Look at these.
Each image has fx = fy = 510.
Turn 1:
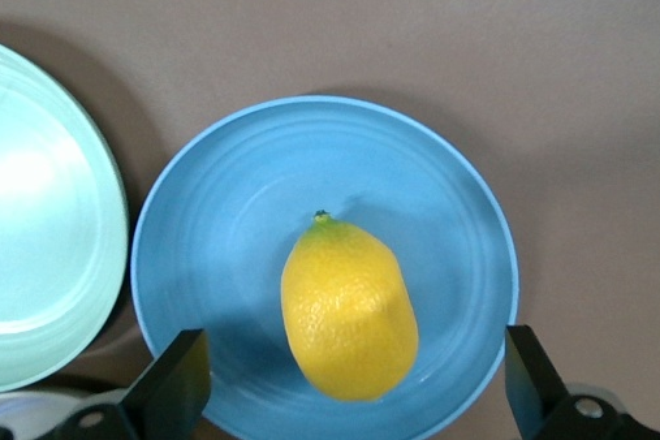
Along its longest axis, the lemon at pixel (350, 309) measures 8.9 centimetres.
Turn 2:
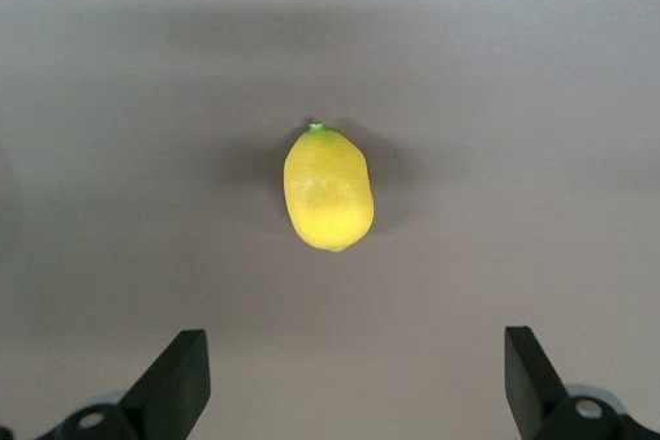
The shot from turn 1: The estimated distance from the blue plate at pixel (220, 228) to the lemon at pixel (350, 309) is 9.3 centimetres.
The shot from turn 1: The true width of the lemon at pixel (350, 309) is 5.8 centimetres.
